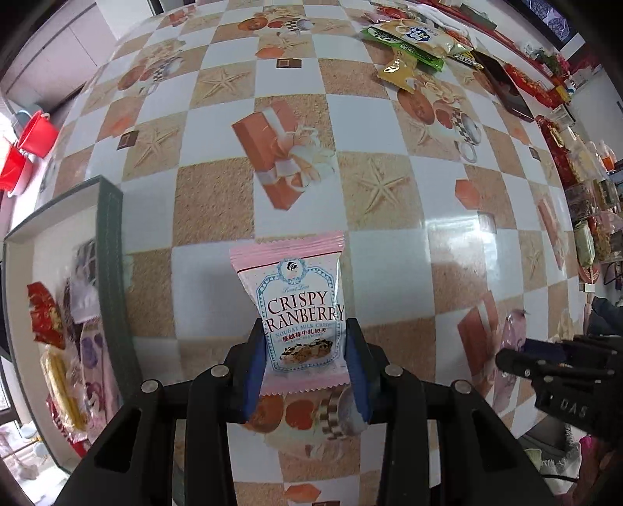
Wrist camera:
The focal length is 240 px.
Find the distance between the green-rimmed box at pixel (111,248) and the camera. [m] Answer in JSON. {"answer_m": 0.128}
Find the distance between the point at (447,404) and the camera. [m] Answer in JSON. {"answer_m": 0.059}
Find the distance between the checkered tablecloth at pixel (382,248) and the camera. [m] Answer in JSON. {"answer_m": 0.155}
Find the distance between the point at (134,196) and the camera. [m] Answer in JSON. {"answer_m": 0.149}
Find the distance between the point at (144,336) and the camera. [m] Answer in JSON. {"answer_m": 0.138}
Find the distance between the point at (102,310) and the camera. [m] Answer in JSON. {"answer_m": 0.109}
